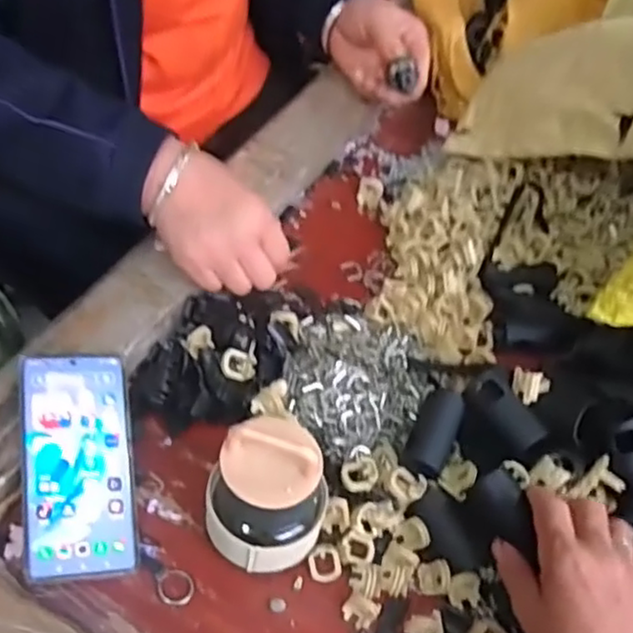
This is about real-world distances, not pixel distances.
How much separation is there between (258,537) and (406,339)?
0.234m

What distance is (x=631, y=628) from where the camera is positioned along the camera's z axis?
0.369 metres

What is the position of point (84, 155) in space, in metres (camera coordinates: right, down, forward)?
(-0.176, -0.117, 0.519)

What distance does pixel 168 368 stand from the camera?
524 mm

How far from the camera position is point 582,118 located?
610 millimetres

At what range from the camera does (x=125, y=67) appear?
1.989 feet

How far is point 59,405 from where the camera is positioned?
46.1 centimetres

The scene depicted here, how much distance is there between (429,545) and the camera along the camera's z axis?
455mm

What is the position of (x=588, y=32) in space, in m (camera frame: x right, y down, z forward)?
(0.211, -0.216, 0.608)

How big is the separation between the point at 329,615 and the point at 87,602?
0.166 meters

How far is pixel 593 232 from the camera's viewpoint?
66.1 cm

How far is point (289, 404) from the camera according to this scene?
0.521 m

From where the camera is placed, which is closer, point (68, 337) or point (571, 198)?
point (68, 337)

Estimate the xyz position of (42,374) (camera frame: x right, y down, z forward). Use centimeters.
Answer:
(-19.9, 4.3, 46.8)

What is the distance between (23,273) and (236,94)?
13.42 inches

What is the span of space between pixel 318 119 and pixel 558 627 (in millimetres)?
511

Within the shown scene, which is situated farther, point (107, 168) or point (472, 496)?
point (107, 168)

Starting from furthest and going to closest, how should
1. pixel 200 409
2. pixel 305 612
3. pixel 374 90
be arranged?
pixel 374 90 > pixel 200 409 > pixel 305 612

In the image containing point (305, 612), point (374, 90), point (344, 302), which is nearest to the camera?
point (305, 612)

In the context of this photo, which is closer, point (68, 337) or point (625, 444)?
point (625, 444)

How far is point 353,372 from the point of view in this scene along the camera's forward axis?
1.756ft

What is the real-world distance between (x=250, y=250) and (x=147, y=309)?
9.5cm

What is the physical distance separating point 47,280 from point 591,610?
28.38 inches
